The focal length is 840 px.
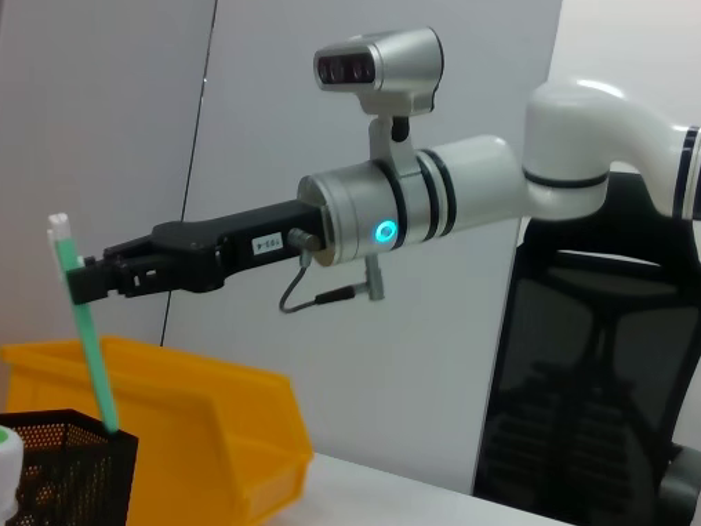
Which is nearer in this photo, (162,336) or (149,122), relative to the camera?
(149,122)

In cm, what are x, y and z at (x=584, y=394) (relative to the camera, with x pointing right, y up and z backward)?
(52.3, -29.4, -190.2)

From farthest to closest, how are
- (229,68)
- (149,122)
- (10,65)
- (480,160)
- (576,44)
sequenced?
1. (576,44)
2. (229,68)
3. (149,122)
4. (10,65)
5. (480,160)

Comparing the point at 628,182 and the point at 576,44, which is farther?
the point at 576,44

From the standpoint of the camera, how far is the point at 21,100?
667 mm

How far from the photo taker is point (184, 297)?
40.29 inches

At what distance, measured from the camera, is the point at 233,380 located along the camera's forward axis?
711mm

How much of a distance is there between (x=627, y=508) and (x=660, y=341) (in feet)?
1.194

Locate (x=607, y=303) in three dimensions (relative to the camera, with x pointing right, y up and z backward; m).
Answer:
(0.582, -0.091, -1.930)

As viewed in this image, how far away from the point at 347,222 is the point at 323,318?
1.470ft

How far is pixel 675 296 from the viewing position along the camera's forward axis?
6.081 feet

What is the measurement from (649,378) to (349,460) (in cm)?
108.8

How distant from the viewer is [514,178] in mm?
580

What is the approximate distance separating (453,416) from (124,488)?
513 mm

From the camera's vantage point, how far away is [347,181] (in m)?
0.544

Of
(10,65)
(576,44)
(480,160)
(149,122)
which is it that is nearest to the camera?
(480,160)

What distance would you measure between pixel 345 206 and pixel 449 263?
415 mm

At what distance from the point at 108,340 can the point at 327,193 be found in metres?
0.320

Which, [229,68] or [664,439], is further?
[664,439]

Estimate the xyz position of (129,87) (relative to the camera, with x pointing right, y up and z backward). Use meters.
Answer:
(-0.220, 0.174, -0.834)

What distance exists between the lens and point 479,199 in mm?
574

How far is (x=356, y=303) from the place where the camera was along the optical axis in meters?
0.962

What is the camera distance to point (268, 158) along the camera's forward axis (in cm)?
99.5
